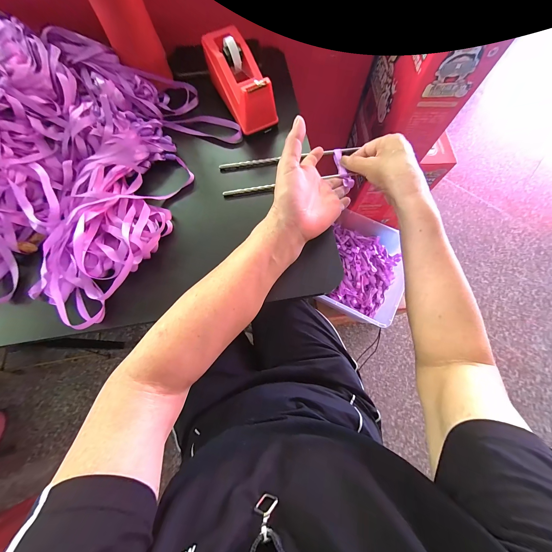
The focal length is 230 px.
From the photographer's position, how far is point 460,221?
1238 millimetres

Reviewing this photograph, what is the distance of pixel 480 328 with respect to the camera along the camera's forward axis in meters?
0.261

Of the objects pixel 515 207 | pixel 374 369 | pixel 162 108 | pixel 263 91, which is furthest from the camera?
pixel 515 207

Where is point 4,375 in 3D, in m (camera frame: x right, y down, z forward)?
(-1.355, 0.499, 1.168)

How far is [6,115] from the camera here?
0.997 feet

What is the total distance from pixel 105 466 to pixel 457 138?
7.017 ft

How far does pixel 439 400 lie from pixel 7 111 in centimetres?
62.7

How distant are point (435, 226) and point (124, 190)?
0.410m

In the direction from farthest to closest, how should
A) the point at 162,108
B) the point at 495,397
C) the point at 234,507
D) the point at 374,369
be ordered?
the point at 374,369 > the point at 162,108 > the point at 495,397 > the point at 234,507

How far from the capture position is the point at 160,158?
0.359m

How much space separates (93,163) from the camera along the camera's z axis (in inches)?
12.51

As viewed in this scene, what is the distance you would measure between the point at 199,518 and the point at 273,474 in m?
0.071

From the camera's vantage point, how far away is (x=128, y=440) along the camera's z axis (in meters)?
0.195

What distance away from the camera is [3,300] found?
30.4 centimetres

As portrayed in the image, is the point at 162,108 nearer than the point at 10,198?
No

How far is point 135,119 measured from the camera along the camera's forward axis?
35.3 cm

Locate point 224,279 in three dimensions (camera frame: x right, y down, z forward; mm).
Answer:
(-55, 4, 250)

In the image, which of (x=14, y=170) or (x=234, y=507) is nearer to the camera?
(x=234, y=507)

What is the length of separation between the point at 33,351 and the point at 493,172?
256.7 cm

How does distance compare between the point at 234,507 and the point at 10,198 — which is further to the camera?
the point at 10,198

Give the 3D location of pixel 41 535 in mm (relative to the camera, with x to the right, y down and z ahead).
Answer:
(-148, 163, 147)

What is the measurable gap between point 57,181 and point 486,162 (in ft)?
6.468

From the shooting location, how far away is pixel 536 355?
1005 millimetres
